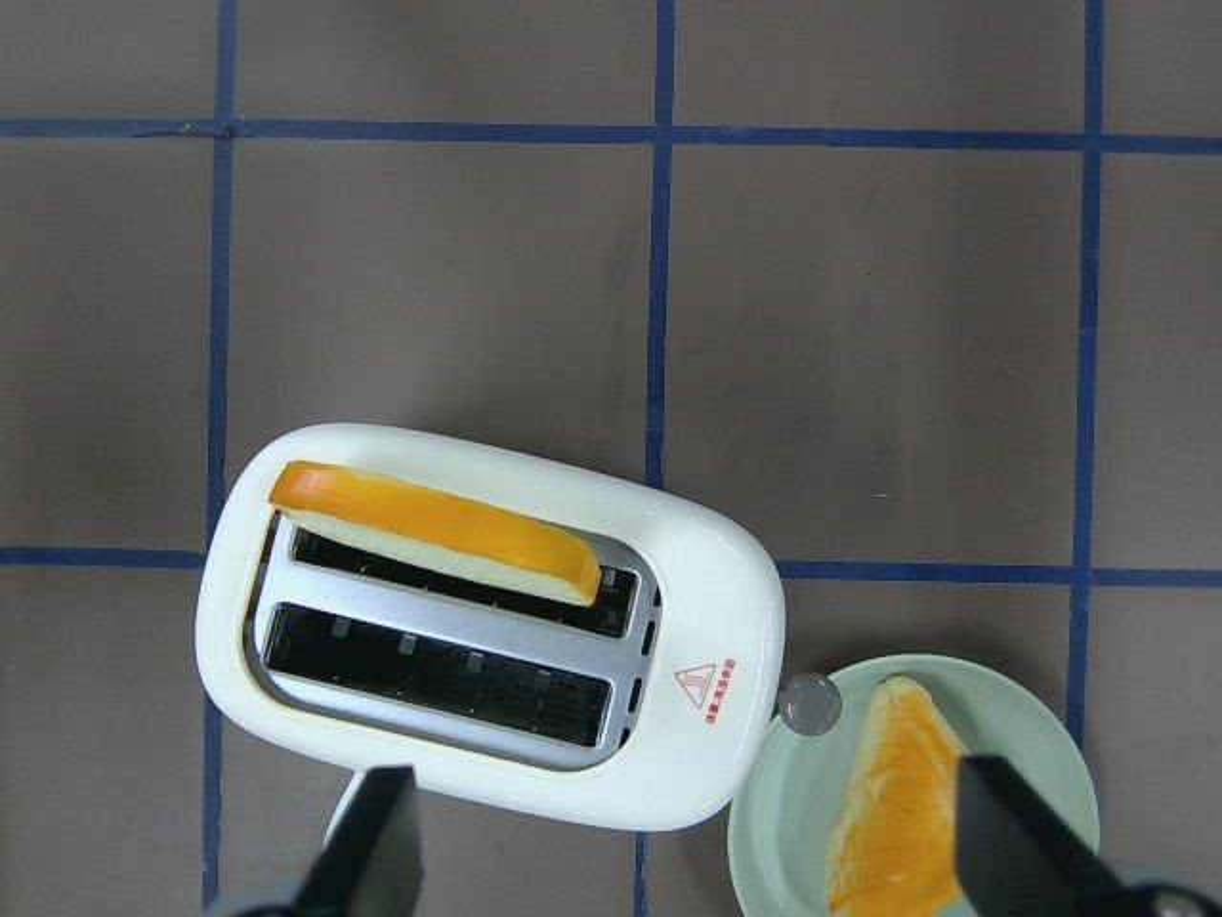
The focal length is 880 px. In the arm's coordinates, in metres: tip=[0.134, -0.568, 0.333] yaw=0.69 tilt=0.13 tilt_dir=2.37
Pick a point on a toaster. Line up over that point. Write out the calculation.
Toaster: at (617, 711)
Where the gripper would land: (655, 629)
Offset right in the image ≈ -0.014 m
Offset up in the image ≈ -0.031 m
Image right, in the arm's axes = (cos(yaw), sin(yaw)) = (cos(0.69), sin(0.69)) = (0.771, 0.637)
Image up, in the arm's axes = (-sin(yaw), cos(yaw)) = (-0.637, 0.771)
Move = offset right · image right + offset up · image up = -0.014 · (0.771, 0.637) + (-0.031) · (-0.637, 0.771) = (0.009, -0.033) m
Target = tip + move = (0.134, -0.568) + (0.009, -0.033) = (0.143, -0.601) m
Length of the move = √(0.009² + (-0.033)²) = 0.034 m
Lined up before moving (within 0.02 m)? 0.034 ≥ 0.02, so no
